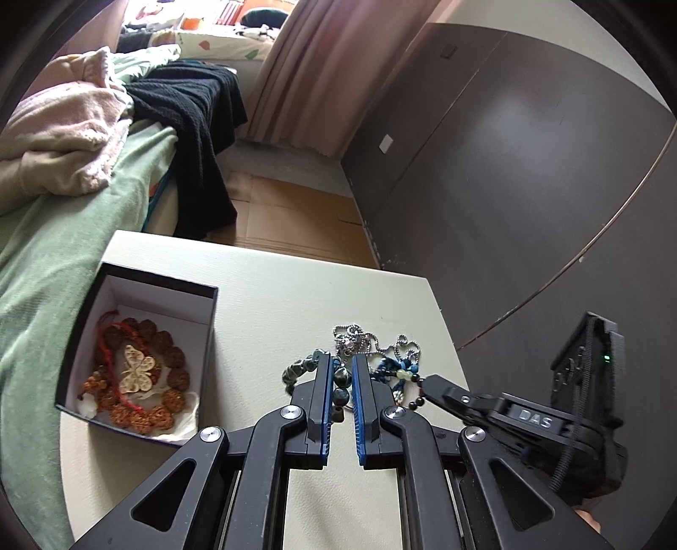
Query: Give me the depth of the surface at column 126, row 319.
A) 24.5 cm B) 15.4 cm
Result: B
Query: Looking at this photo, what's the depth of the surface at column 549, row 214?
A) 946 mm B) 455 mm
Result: B
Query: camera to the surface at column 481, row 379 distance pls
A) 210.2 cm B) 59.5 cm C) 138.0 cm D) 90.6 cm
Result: B
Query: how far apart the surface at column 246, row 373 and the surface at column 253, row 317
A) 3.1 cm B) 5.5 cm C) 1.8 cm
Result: B
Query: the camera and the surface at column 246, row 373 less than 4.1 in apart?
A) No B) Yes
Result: A
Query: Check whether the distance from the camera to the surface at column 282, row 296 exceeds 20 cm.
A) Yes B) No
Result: A
